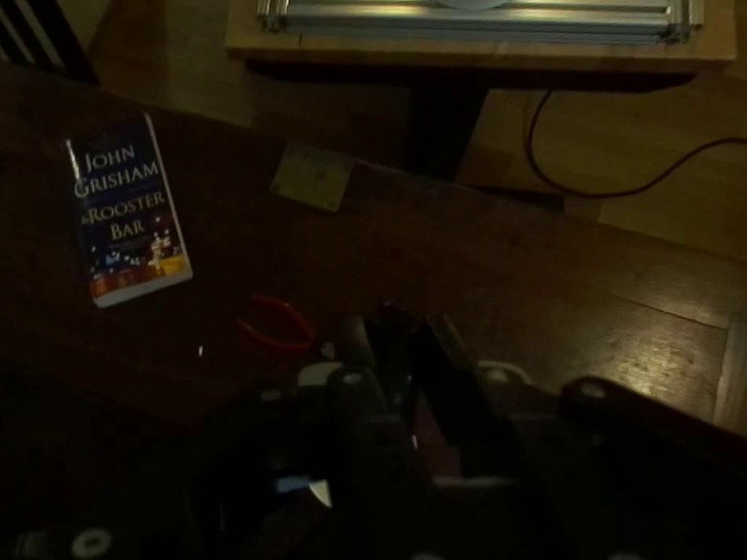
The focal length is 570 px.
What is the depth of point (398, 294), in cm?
57.6
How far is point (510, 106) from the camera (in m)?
1.450
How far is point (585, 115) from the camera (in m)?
1.414
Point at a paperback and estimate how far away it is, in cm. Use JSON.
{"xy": [128, 207], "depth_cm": 60.6}
